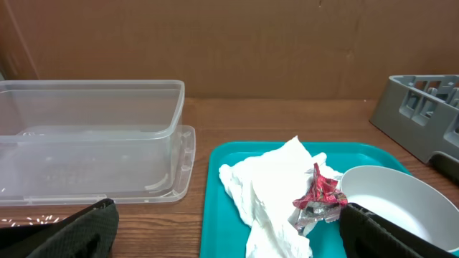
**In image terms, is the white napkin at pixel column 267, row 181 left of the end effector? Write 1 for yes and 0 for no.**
0

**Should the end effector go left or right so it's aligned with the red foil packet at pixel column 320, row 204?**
Right, no doubt.

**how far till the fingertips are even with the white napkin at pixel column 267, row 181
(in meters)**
0.180 m forward.

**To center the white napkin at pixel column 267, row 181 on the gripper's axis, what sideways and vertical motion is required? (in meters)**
To line the gripper up with the white napkin at pixel column 267, row 181 in its own frame, it should move 0.049 m right and 0.128 m down.

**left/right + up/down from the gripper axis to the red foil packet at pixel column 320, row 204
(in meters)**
Move the gripper 0.090 m right and 0.096 m down.

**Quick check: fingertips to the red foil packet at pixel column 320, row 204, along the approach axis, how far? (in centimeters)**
Approx. 10.4 cm.

